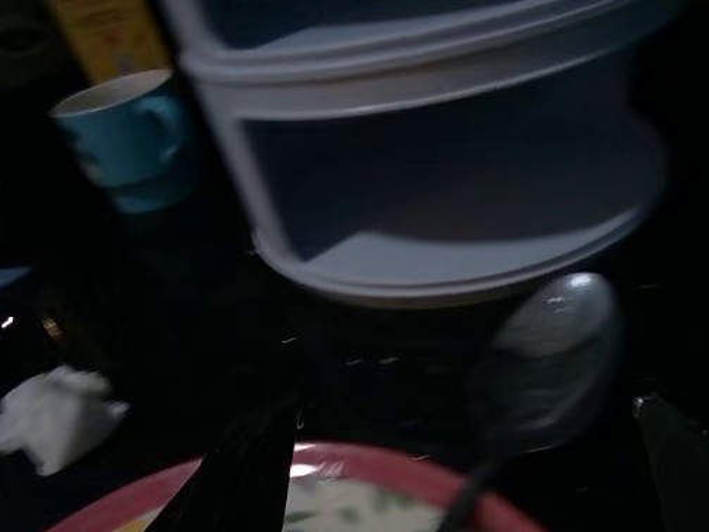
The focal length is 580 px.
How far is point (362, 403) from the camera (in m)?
0.236
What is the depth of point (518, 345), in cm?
22.8
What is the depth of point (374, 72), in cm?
20.6
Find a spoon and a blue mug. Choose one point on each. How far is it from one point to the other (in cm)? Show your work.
Spoon: pixel (542, 354), depth ≈ 22.2 cm
Blue mug: pixel (130, 135), depth ≈ 37.6 cm
Difference across the image ≈ 27.2 cm
Depth difference = 37.6 - 22.2 = 15.4 cm
Distance = sqrt(difference across the image^2 + depth difference^2) = sqrt(27.2^2 + 15.4^2) = 31.3 cm
